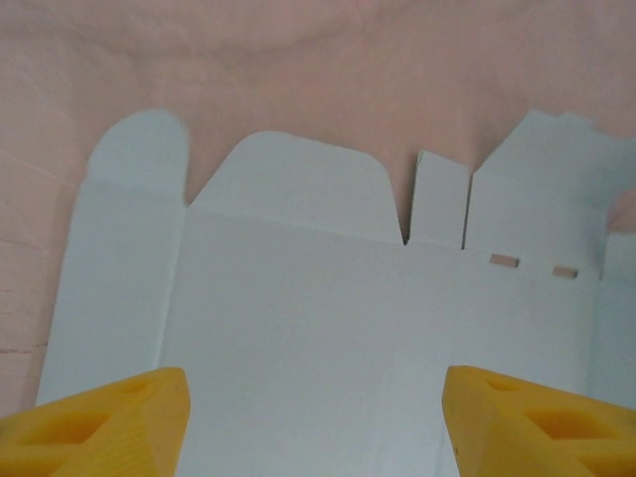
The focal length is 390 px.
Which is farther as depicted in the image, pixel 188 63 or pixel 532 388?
pixel 188 63

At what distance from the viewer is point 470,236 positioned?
20.9cm

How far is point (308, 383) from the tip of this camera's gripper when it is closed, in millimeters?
91

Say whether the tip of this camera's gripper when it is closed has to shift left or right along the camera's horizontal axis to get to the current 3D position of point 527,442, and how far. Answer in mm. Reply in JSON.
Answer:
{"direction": "right", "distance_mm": 32}

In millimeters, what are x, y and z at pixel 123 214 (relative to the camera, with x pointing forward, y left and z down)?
(156, 76, -10)

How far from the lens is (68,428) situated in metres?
0.070

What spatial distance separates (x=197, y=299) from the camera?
0.164 m

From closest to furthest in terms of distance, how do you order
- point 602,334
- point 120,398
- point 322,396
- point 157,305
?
point 120,398
point 157,305
point 322,396
point 602,334

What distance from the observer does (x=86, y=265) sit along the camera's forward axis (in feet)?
0.498

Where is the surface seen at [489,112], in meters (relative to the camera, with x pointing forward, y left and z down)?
(0.215, -0.098, -0.071)

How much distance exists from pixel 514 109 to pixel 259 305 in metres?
0.179

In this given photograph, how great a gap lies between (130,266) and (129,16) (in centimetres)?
10.3

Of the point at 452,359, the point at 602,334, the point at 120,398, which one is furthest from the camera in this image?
the point at 602,334

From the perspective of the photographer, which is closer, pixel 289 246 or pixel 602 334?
pixel 289 246

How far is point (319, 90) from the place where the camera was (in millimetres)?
184

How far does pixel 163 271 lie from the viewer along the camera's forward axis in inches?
6.32

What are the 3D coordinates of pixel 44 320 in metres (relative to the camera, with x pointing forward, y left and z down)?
(0.147, 0.102, 0.031)

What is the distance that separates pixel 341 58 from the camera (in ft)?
0.617

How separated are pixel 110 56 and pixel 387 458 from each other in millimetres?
219

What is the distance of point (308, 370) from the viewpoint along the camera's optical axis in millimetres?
178

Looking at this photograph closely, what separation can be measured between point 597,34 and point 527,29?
57 millimetres

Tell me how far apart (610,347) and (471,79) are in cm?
18.5

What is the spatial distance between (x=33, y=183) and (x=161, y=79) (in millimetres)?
64

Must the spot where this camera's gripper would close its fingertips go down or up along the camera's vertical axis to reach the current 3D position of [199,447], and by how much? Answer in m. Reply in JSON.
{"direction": "down", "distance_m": 0.052}

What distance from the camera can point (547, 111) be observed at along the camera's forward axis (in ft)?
0.750

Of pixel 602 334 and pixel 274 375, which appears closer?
pixel 274 375

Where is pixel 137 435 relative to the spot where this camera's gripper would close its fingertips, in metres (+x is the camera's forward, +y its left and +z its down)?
(-0.024, 0.032, -0.001)
